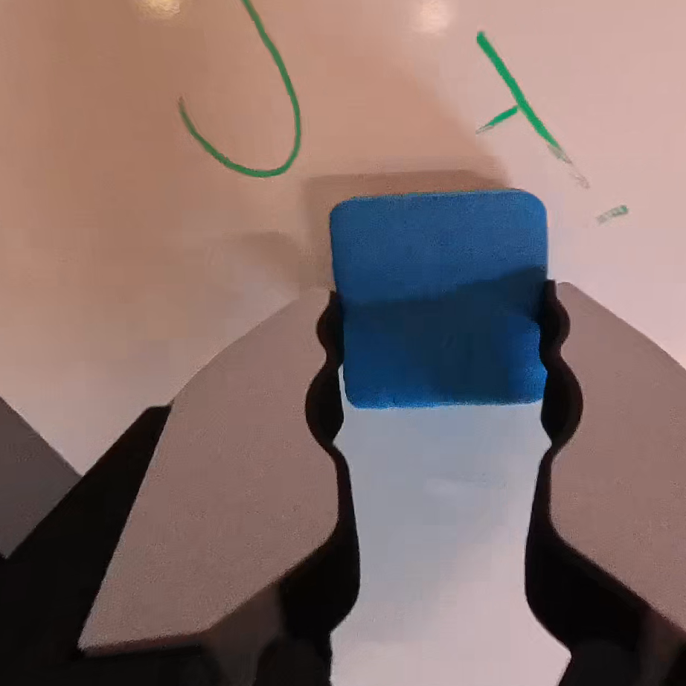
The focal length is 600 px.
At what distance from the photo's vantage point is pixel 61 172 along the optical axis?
0.617 ft

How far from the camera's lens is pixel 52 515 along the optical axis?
83 mm

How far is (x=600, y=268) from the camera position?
5.98 inches

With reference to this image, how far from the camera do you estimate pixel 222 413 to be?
0.315ft

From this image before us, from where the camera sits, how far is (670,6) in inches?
5.20

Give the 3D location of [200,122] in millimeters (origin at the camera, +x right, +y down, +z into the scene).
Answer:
(-37, -61, 172)

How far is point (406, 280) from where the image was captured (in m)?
0.135

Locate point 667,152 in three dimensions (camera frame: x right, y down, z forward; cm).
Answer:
(8.4, -4.9, 14.0)

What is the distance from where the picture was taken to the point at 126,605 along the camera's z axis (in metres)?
0.070

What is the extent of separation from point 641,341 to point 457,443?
8.3 cm

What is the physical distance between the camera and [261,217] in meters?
0.175

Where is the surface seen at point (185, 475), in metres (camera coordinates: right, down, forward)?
(-0.020, 0.018, 0.086)

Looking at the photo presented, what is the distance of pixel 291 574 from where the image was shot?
0.230 feet
